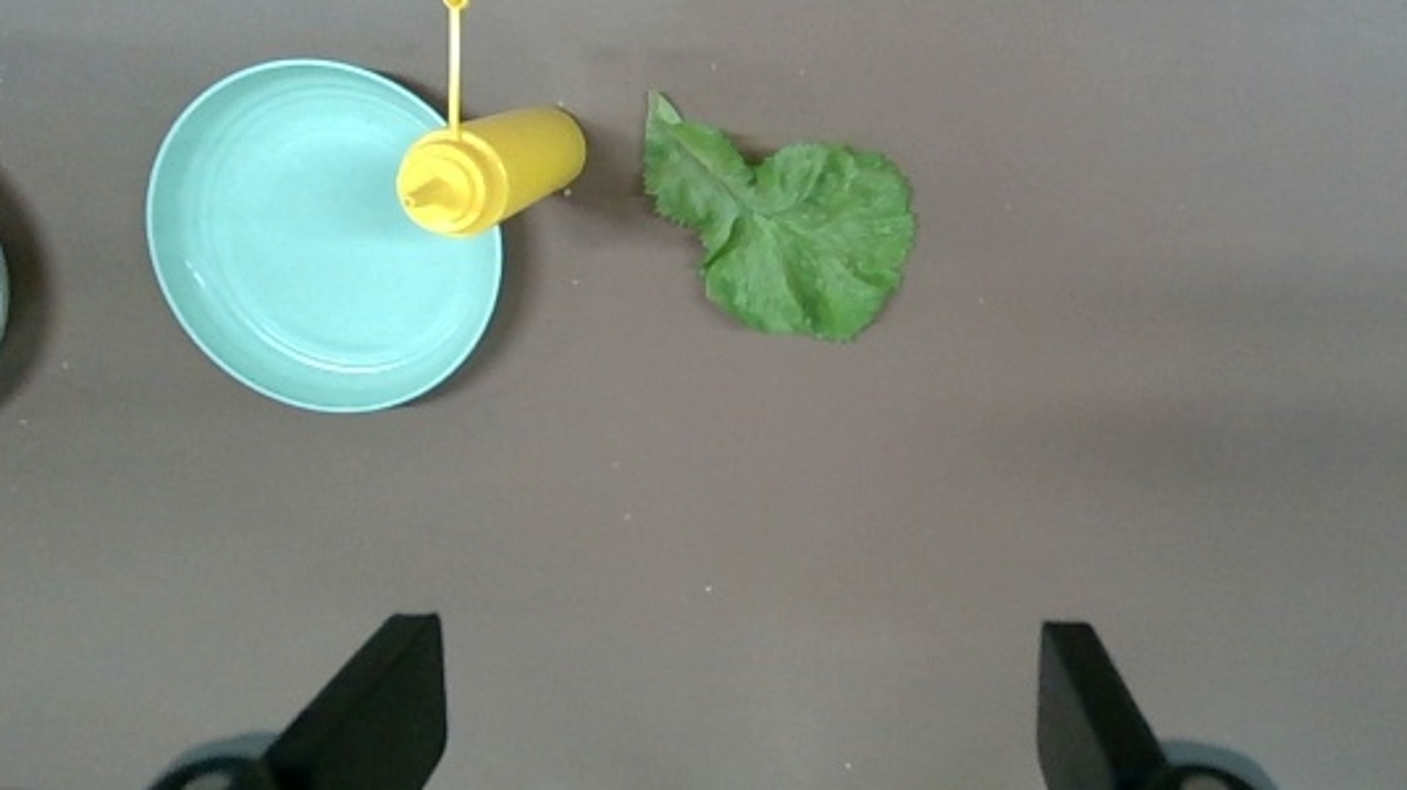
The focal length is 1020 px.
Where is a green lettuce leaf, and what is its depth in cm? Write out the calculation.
Position in the image: (807, 232)
Edges: (650, 195), (900, 264)
Apparent span = √((900 − 650)² + (264 − 195)²) = 259 px
Physical span ≈ 14.4 cm
Distance from the camera = focal length × physical span ÷ apparent span = 1020 × 14.4 ÷ 259 = 56.7 cm
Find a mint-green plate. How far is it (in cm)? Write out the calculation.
Position in the image: (295, 269)
Edges: (235, 74), (403, 404)
Apparent span = √((403 − 235)² + (404 − 74)²) = 370 px
Physical span ≈ 20.0 cm
Distance from the camera = focal length × physical span ÷ apparent span = 1020 × 20.0 ÷ 370 = 55.1 cm
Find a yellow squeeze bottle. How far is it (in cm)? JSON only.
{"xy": [471, 177], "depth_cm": 42.2}
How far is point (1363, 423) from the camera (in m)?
0.587
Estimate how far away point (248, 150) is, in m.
0.564
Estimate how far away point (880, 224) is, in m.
0.564
